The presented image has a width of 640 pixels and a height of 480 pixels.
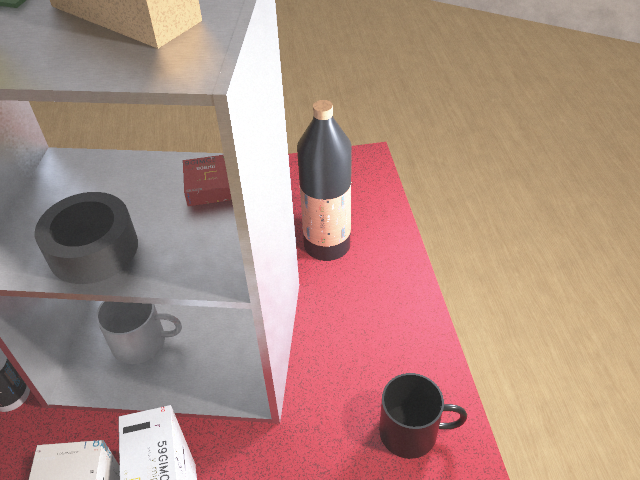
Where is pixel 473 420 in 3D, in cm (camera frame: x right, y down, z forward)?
(22.8, 26.8, 95.1)

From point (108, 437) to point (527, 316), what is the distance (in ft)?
4.48

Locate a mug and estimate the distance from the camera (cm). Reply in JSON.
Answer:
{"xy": [136, 340], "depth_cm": 97.9}

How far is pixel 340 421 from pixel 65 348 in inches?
17.92

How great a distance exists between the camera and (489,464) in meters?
0.91

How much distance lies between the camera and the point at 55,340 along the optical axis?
991 mm

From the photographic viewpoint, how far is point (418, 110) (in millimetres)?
2651

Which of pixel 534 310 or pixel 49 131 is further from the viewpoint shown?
pixel 49 131

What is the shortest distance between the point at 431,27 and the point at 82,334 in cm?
253.8

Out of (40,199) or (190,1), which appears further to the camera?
(40,199)

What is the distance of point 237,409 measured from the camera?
961 millimetres

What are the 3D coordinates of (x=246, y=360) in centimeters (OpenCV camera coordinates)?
(-11.7, 19.2, 101.9)

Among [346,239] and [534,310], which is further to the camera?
[534,310]

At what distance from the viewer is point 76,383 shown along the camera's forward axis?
3.280ft

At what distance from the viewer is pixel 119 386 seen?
994mm

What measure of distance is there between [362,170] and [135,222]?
2.016 feet

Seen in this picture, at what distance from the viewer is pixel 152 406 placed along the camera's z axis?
3.179 ft

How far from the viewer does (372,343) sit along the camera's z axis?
1047mm
